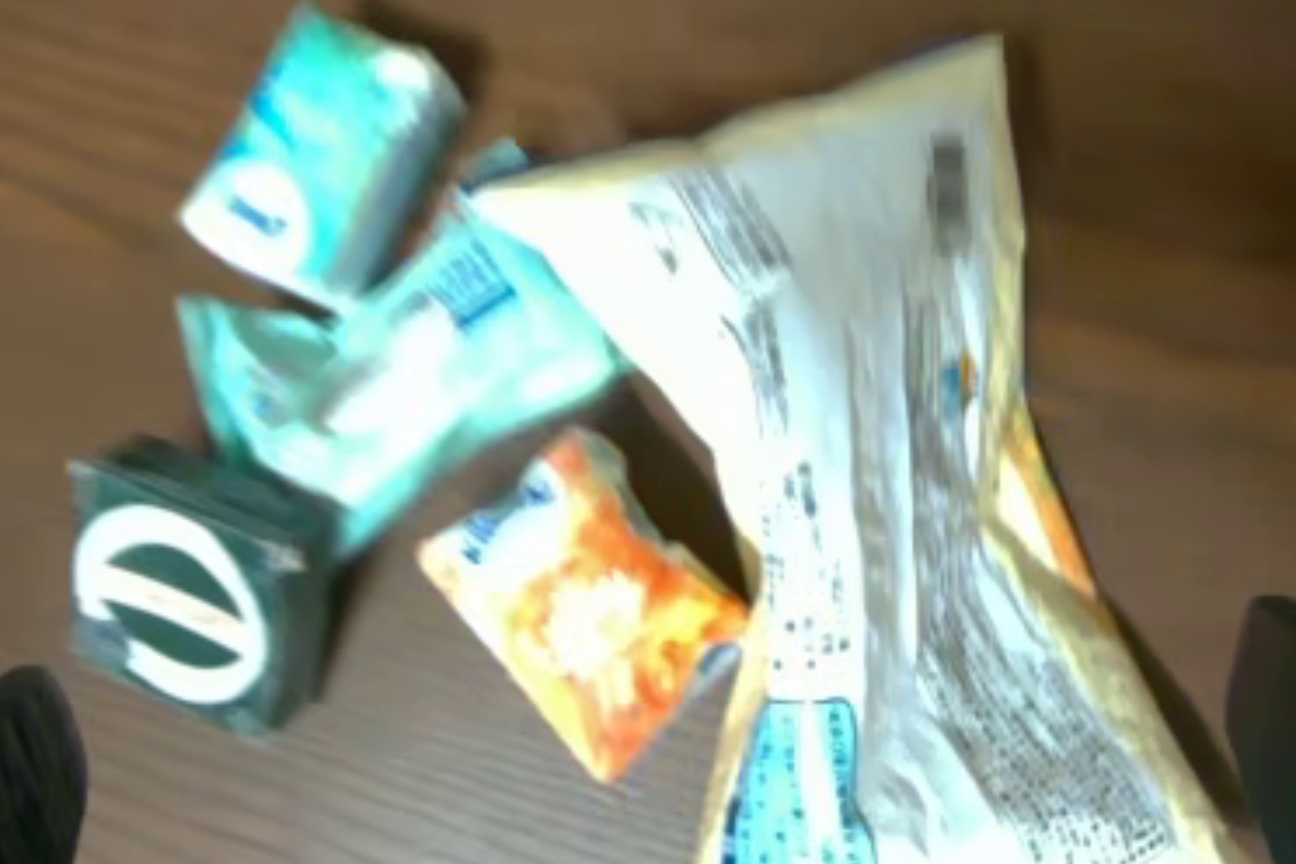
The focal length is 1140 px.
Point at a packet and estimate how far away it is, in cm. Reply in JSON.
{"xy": [594, 604], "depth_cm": 25.6}
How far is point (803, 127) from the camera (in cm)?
24.0
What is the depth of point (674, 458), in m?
0.301
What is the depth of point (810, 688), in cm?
20.7
